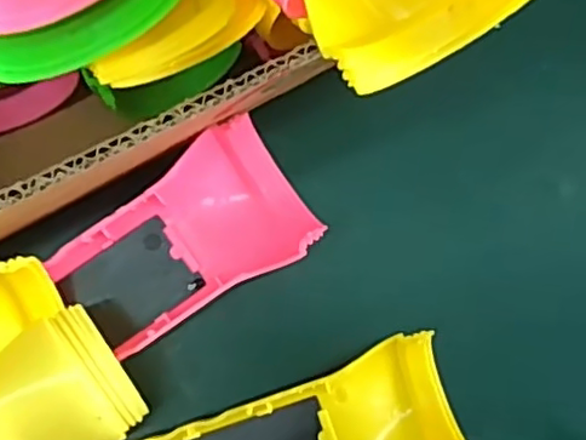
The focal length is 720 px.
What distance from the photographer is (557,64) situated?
0.291 meters

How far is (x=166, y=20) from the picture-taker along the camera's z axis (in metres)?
0.189

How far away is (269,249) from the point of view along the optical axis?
26.7 centimetres

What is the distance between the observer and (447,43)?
174 mm

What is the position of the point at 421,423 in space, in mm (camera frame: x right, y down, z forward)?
(47, 75, 257)

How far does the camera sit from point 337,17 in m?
0.168

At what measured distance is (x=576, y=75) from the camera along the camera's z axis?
0.291 meters

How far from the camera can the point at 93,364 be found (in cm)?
22.2

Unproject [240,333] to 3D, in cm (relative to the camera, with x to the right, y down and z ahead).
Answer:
(-2.0, 4.4, 27.3)

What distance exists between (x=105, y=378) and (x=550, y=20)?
0.214 metres

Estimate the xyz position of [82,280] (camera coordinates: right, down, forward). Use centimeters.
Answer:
(-7.5, 2.3, 26.4)

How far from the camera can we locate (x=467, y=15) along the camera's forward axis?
17.2 cm

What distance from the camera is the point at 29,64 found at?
6.73 inches
